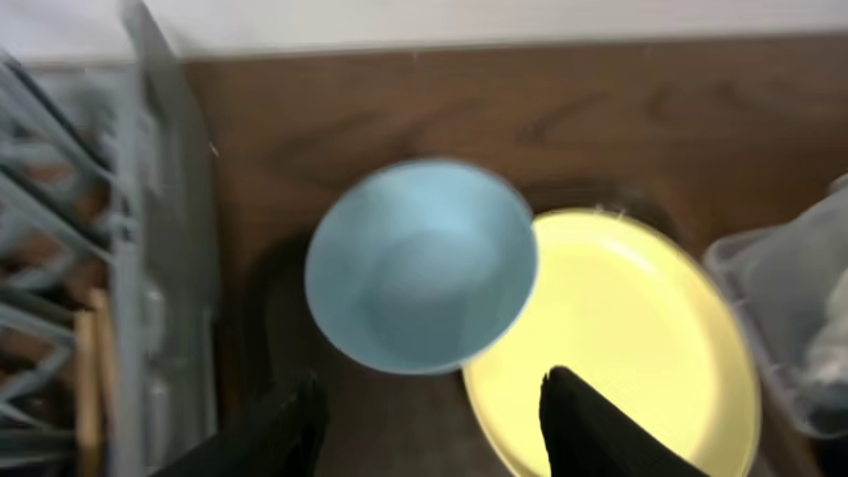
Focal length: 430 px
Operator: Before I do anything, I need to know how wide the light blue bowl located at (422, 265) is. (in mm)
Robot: 122 mm
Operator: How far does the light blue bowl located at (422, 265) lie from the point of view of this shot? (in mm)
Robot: 266 mm
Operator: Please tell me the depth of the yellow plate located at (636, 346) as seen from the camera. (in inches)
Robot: 10.9 in
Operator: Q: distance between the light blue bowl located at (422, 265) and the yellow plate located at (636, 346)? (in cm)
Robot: 14.9 cm
